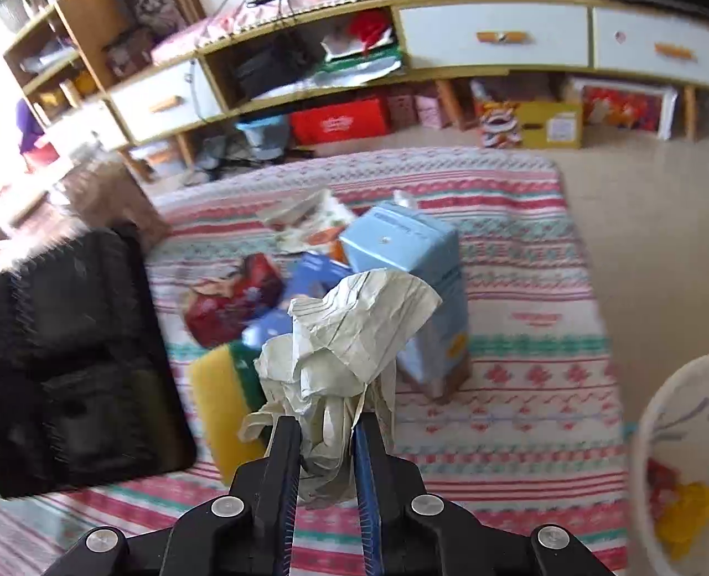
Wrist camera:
nearer the camera, the surface at column 176, row 234 or the surface at column 306, row 401: surface at column 306, row 401
the surface at column 329, row 478 distance from lens (m): 0.105
distance from camera to the surface at column 332, row 103 (m): 1.135
the surface at column 280, row 64 depth from viewpoint (m): 1.040
depth of the surface at column 442, row 377 (m): 0.237
distance from camera to the surface at column 553, row 146 (m): 1.009
